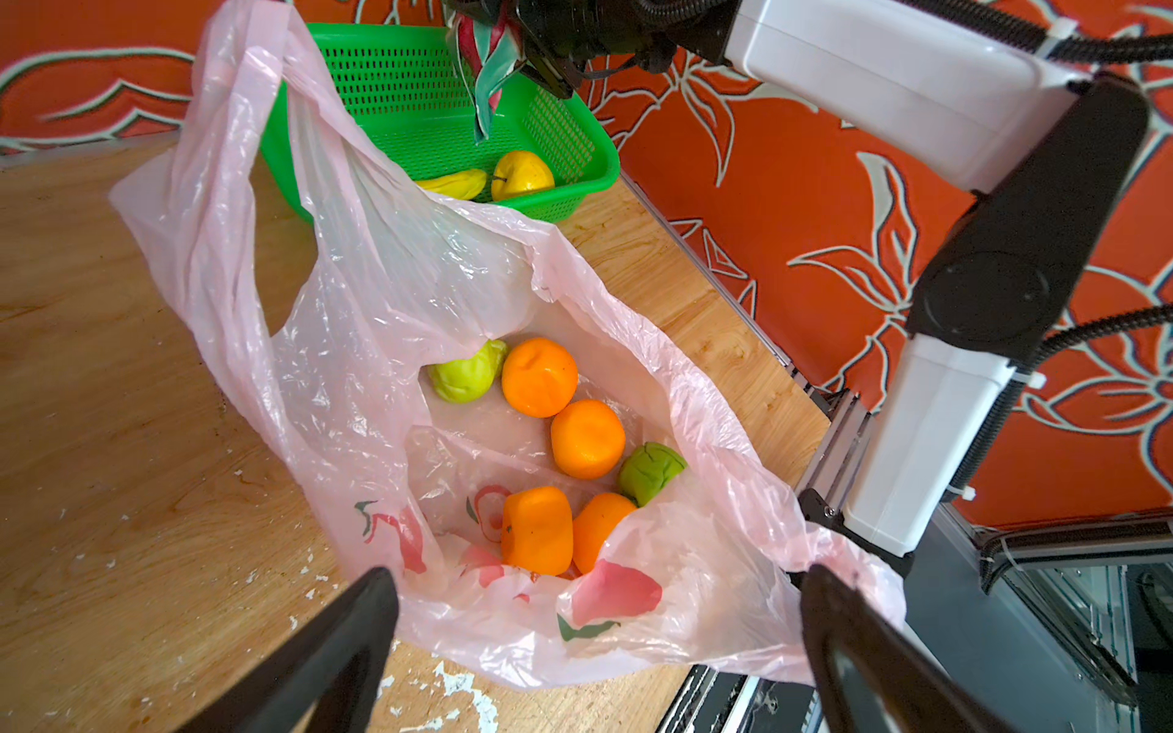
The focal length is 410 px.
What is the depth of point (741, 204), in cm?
66.2
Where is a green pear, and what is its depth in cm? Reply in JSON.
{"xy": [465, 374], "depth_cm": 38.5}
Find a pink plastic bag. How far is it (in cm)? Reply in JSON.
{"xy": [392, 267], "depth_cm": 27.2}
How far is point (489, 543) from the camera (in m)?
0.371
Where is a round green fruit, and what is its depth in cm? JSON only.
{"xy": [652, 468], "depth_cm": 40.1}
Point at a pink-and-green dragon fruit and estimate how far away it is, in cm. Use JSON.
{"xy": [490, 50], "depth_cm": 37.9}
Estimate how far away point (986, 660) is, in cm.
53.2
